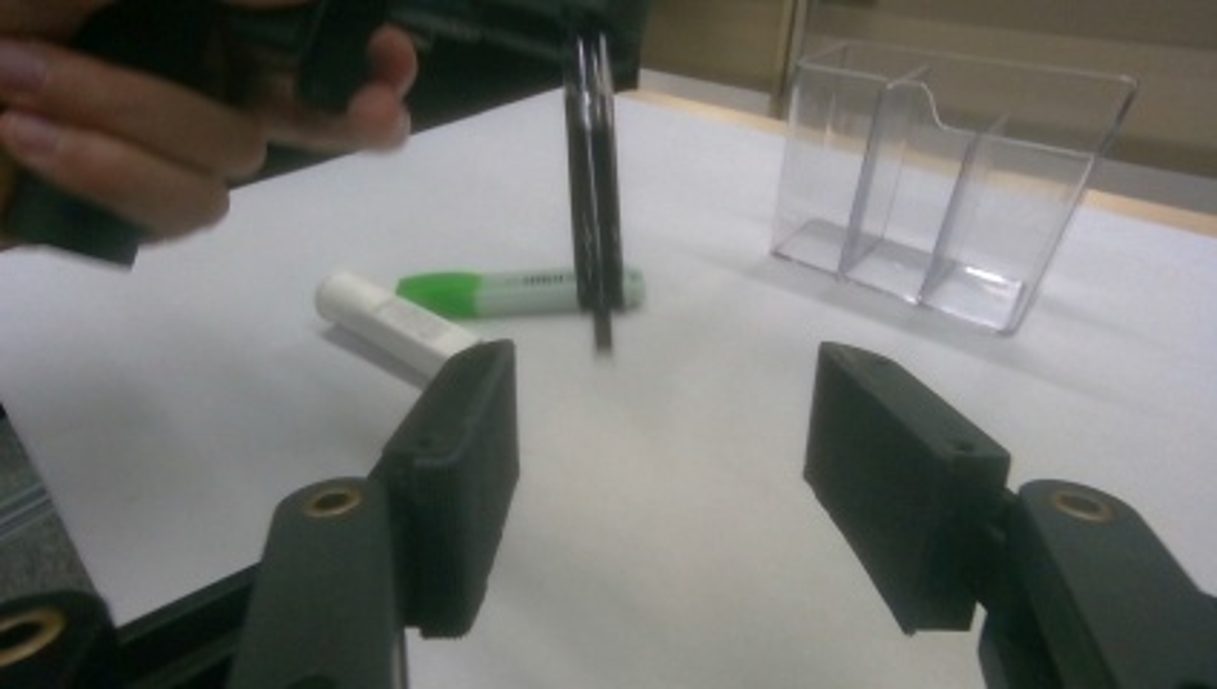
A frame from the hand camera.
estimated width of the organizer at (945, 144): 12.4 centimeters
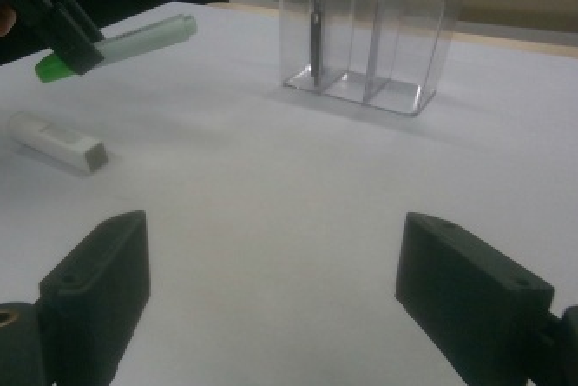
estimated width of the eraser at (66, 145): 2.2 centimeters
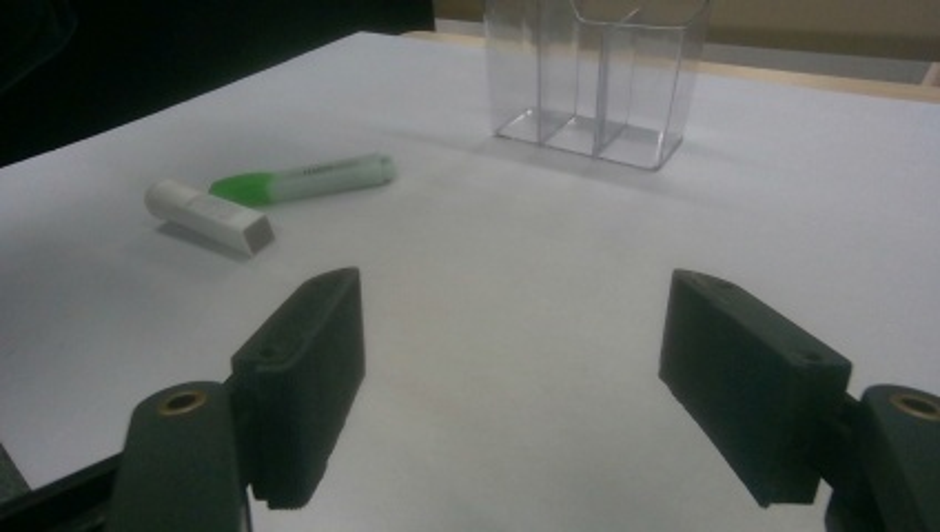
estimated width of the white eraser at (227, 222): 2.3 centimeters
